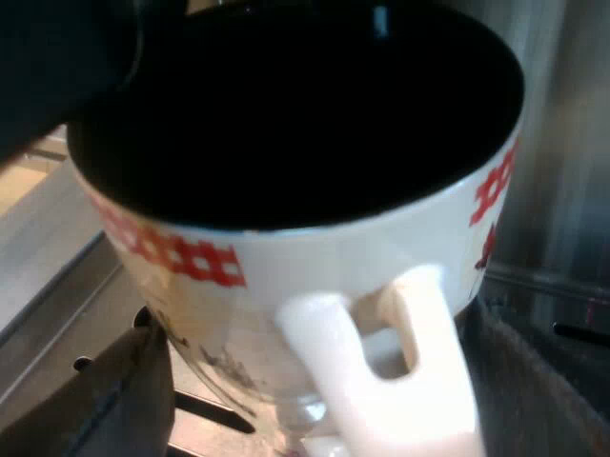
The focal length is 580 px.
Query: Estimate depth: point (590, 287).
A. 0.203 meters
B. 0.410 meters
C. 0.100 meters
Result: A.
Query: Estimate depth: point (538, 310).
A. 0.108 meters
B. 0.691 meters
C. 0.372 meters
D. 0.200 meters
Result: D.
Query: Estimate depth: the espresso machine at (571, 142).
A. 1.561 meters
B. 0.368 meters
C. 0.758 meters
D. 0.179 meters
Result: D.
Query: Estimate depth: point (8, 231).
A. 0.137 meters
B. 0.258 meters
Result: B.
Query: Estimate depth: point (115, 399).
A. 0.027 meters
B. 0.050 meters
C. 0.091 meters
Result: C.
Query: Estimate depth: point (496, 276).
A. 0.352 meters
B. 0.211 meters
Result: B.
